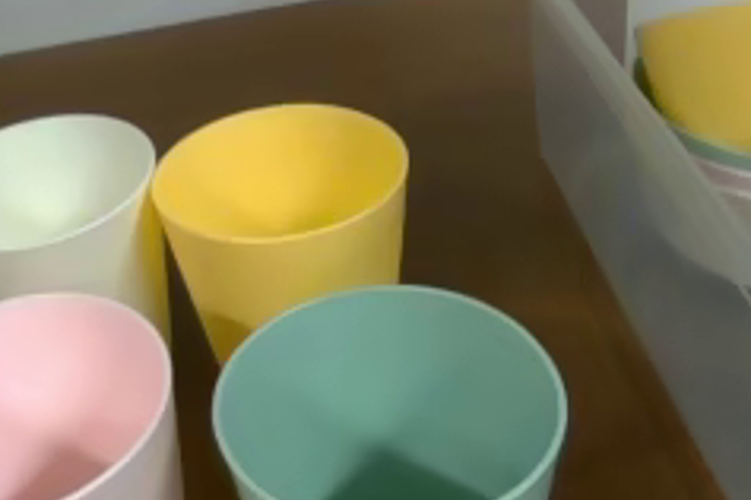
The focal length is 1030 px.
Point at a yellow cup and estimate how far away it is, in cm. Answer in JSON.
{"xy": [286, 175], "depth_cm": 34.6}
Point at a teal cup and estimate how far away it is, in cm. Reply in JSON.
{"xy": [391, 390], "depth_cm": 26.8}
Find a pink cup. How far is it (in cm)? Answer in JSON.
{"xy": [17, 416], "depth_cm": 28.3}
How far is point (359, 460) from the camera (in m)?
0.281
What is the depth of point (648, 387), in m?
0.332
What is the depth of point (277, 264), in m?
0.283
